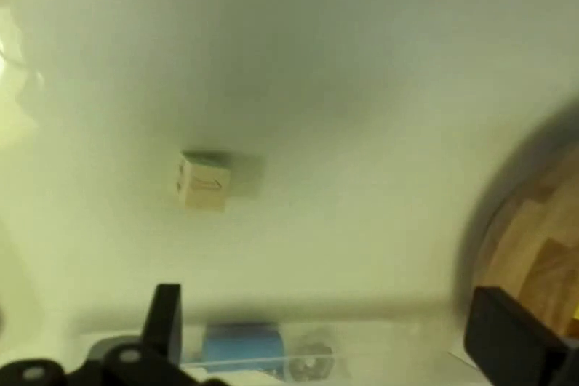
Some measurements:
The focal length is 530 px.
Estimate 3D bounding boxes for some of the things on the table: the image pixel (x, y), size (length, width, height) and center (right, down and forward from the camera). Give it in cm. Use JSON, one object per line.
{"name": "small wooden block", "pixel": [203, 182], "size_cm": [3.4, 3.1, 3.1], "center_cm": [-5.8, -0.9, 36.3]}

